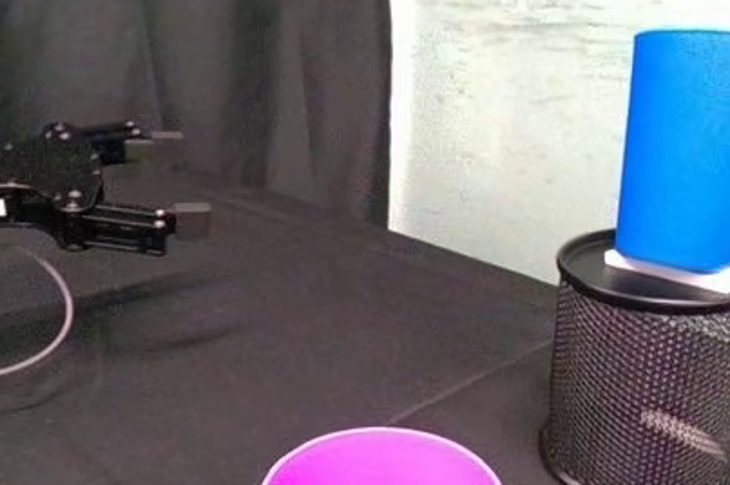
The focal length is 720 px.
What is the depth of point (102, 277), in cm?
55.7
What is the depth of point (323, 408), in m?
0.38
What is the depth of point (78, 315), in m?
0.49
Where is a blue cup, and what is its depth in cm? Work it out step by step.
Position in the image: (712, 93)
Endpoints: (705, 270), (727, 32)
Span in the image = sqrt((727 - 705)**2 + (270 - 32)**2) = 239 px
Physical span ~ 8.2 cm
Depth = focal length * physical span / span in the image = 720 * 8.2 / 239 = 24.7 cm
